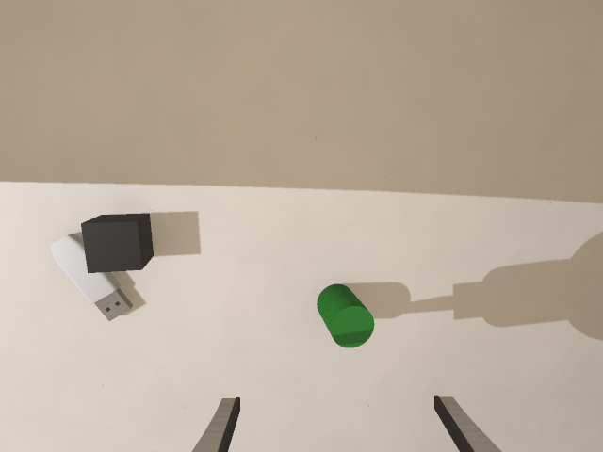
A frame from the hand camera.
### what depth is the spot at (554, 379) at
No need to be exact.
24 cm

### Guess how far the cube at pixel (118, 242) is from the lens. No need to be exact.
14 cm

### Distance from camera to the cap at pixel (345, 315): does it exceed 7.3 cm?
yep

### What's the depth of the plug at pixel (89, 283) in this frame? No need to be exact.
16 cm

